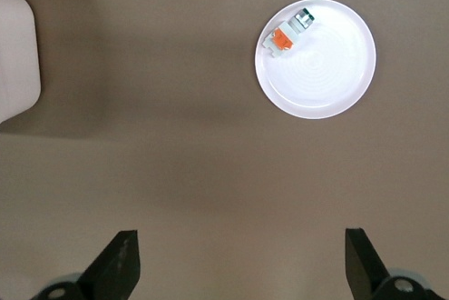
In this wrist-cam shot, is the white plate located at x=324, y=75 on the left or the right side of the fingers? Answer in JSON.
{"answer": "right"}
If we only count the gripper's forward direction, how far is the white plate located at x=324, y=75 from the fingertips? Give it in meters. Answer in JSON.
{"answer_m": 0.40}
